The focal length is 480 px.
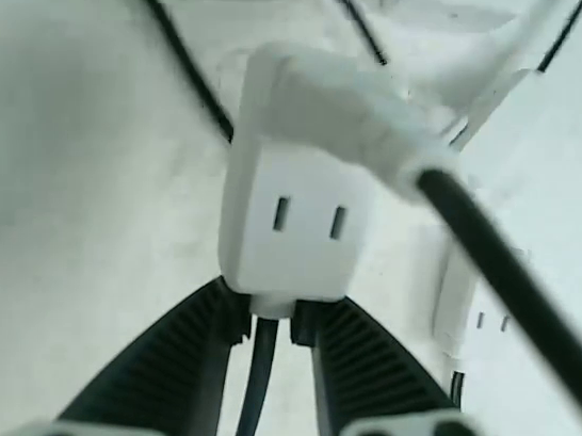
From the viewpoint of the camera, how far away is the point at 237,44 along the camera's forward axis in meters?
0.18

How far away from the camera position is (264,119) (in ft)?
0.33

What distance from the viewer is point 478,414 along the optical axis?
209 mm

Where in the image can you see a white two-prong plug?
(358, 109)

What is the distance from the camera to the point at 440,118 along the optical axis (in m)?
0.20

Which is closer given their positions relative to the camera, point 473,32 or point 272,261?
point 272,261

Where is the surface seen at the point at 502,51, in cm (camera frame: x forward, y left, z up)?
(20.5, -9.0, 7.1)

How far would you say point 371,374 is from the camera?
94mm

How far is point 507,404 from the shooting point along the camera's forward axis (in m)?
0.21

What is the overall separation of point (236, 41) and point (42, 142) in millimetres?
77

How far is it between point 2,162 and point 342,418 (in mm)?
142

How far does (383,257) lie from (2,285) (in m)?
0.14

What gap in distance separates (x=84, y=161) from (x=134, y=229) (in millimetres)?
29

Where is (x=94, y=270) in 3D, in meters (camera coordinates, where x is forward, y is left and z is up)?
(0.171, 0.069, -0.018)

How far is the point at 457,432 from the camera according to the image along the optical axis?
7.6 cm

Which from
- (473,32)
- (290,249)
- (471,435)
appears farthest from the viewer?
(473,32)

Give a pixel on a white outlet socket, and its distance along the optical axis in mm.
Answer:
(294,220), 108 mm

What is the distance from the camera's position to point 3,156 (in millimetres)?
163

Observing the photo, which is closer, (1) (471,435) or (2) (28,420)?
(1) (471,435)
